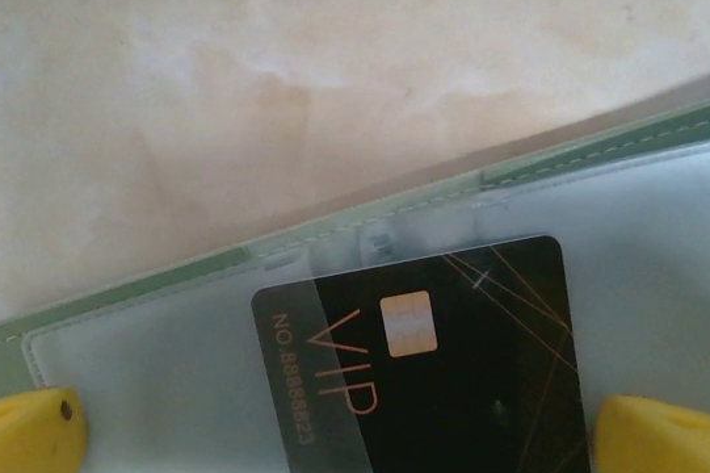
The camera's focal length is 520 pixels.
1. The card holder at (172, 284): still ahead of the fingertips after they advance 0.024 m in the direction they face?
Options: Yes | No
No
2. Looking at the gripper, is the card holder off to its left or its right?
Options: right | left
left
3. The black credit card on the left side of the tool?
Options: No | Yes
No
